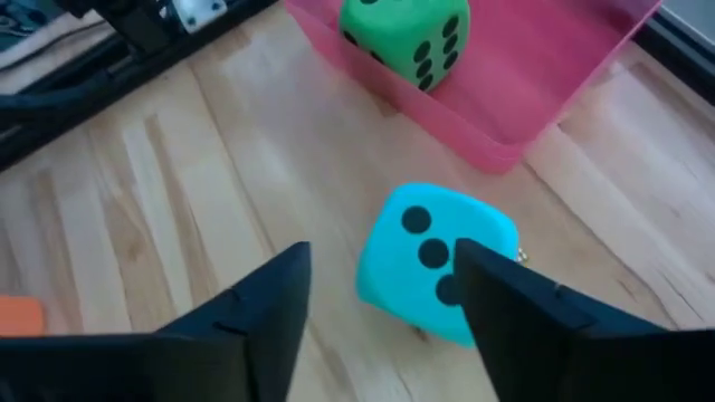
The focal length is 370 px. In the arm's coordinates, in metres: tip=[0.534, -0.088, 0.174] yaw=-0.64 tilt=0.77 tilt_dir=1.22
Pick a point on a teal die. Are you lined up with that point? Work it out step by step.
Teal die: at (439, 261)
Where the gripper would land if lowered vertically: (422, 296)
Gap right in the picture ≈ 0.010 m
Gap up in the picture ≈ 0.018 m
Picture right, in the arm's axes = (cos(yaw), sin(yaw)) = (cos(-0.64), sin(-0.64)) = (0.802, -0.597)
Picture up, in the arm's axes = (-sin(yaw), cos(yaw)) = (0.597, 0.802)
Move = gap right · picture right + gap up · picture up = 0.010 · (0.802, -0.597) + 0.018 · (0.597, 0.802) = (0.019, 0.008) m
Goal = tip + move = (0.534, -0.088) + (0.019, 0.008) = (0.553, -0.080) m
Distance to move = √(0.019² + 0.008²) = 0.021 m
Lined up (within 0.02 m)? 0.021 ≥ 0.02, so no
